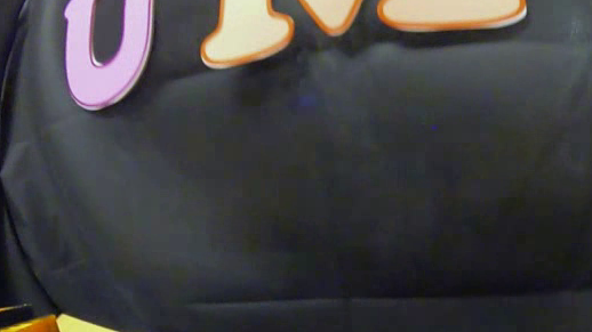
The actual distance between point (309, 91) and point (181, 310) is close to 44 cm.
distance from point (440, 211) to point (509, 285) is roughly 14 cm
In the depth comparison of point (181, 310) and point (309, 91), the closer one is point (309, 91).
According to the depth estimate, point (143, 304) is 61 cm from the camera.
